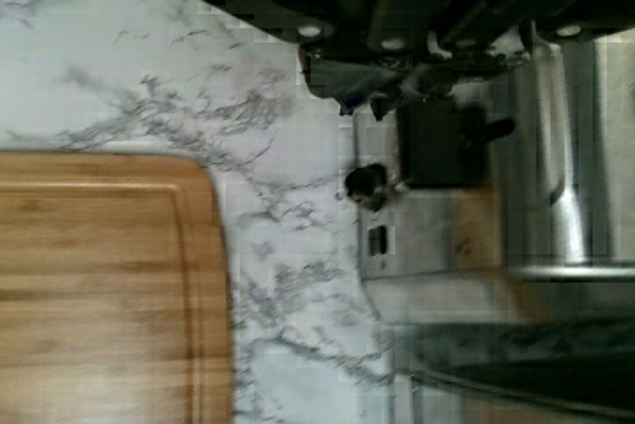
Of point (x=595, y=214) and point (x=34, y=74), point (x=595, y=214) is higher.
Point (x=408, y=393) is 5.4 cm above the countertop.
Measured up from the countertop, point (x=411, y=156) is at 15.8 cm.
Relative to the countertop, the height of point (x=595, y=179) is 18.2 cm.
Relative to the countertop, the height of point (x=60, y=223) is 1.9 cm.
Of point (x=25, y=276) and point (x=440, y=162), point (x=440, y=162) is higher.
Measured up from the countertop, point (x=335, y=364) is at 0.0 cm.
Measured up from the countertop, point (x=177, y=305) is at 1.9 cm.
